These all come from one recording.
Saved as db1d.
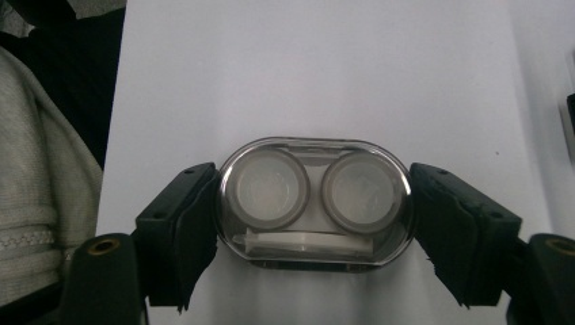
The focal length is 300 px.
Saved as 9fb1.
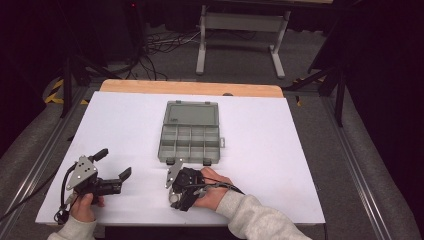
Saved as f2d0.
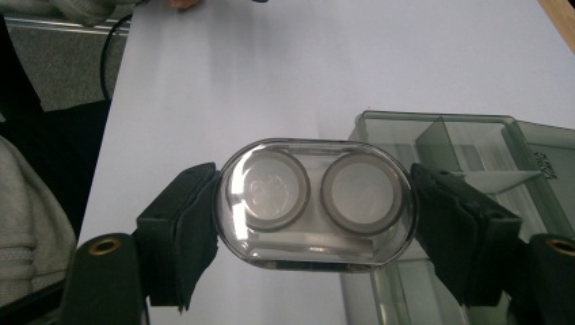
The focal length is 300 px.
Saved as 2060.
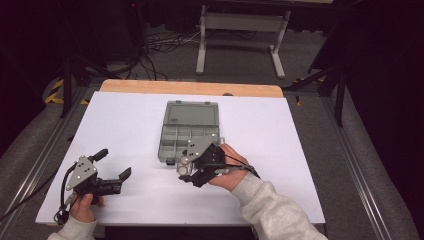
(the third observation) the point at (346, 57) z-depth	11.5 in.
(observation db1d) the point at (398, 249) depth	3.2 in.
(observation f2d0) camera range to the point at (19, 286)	7.3 in.
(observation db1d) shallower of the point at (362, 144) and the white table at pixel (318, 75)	The point at (362, 144).
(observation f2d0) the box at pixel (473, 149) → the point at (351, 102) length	4.6 in.
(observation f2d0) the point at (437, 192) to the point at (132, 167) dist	7.8 in.
